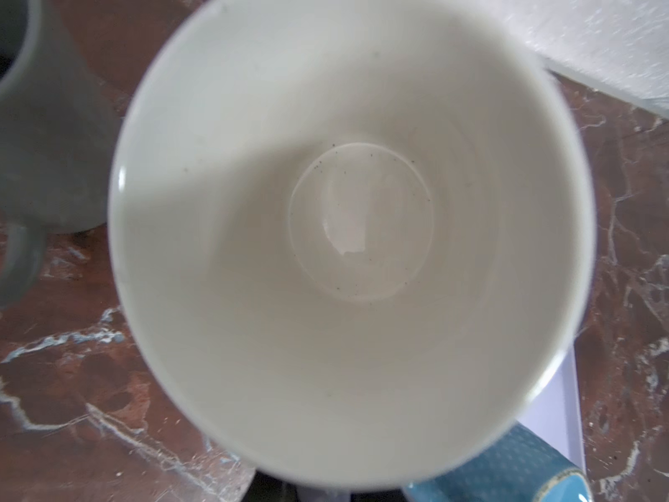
The spot at pixel column 652, row 462 is how far from the camera? Tell me briefly.
Answer:
Approximately 0.359 m.
What's the 3D distance the spot at pixel column 660, row 342 to the spot at pixel column 328, row 405? Tell me briefly.
Answer:
About 0.556 m.
What depth would a depth sensor at the camera report for the spot at pixel column 135, row 407? Tell me briefly.
Answer:
0.168 m from the camera.
Is the spot at pixel column 328, row 405 at less than 0.11 m from the camera?
Answer:
Yes
Order the spot at pixel column 660, row 342 and the spot at pixel column 105, row 263 by distance to the camera: which is closest? Tell me briefly.
Answer:
Going with the spot at pixel column 105, row 263.
